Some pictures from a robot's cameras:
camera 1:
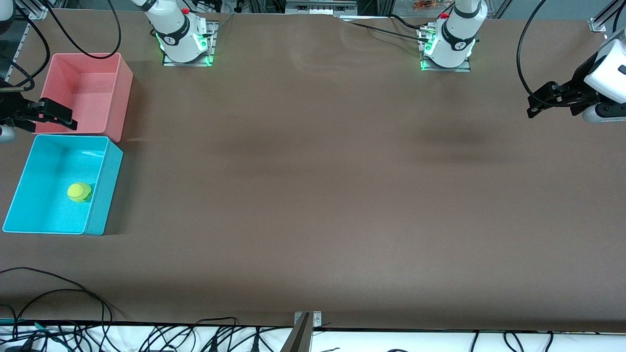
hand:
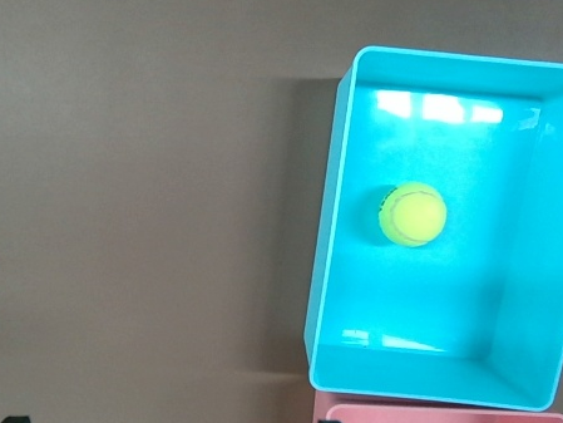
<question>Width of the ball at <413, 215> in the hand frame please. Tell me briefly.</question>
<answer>Maybe 6.6 centimetres.</answer>
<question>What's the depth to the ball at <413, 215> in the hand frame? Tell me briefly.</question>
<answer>Roughly 48.0 centimetres from the viewpoint.</answer>
